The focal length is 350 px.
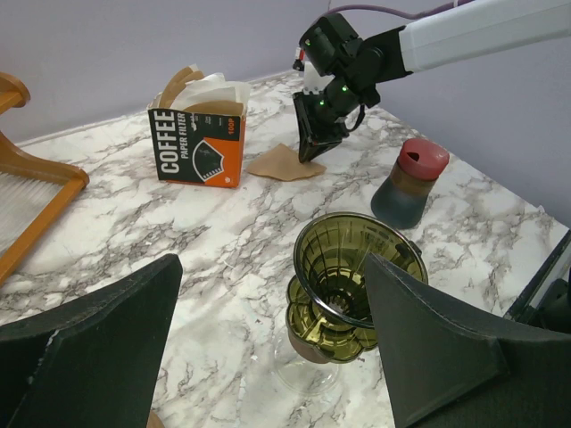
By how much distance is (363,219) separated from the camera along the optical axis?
11.94 inches

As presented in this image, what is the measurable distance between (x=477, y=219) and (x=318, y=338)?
0.488 meters

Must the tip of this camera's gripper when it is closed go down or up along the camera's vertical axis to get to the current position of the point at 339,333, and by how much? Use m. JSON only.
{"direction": "down", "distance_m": 0.076}

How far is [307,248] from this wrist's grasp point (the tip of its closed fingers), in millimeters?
140

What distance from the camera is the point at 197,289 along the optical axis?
46.3 centimetres

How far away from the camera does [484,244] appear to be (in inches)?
23.61

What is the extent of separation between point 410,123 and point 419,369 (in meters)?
0.865

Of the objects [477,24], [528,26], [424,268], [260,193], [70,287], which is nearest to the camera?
[424,268]

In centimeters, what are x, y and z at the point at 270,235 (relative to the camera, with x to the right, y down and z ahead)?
(-2.7, 2.7, 54.3)

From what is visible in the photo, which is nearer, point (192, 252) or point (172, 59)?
point (192, 252)

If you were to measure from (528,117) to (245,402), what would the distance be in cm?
71.2

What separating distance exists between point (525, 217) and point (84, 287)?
0.758 meters

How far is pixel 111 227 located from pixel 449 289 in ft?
1.672

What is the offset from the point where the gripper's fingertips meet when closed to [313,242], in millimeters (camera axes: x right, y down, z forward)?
(28, 2, 144)

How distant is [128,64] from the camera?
0.644 m

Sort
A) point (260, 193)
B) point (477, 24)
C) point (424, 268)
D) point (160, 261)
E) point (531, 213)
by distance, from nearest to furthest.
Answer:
point (160, 261), point (424, 268), point (477, 24), point (260, 193), point (531, 213)

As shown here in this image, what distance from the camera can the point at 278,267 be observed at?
1.658ft

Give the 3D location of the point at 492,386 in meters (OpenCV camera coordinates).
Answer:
(0.035, 0.029, 0.059)

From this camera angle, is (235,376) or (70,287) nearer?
(235,376)

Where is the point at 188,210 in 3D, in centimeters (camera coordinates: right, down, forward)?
(-15.8, -1.2, 55.2)

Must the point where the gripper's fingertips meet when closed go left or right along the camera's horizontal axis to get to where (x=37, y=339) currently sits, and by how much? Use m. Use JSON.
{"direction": "left", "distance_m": 0.040}

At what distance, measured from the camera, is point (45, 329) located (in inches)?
2.85

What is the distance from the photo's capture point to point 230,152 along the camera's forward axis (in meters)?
0.547

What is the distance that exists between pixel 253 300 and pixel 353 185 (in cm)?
30.5

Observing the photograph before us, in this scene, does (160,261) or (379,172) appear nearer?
(160,261)

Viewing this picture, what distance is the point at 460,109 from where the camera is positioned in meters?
0.761

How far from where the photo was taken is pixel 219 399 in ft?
1.246
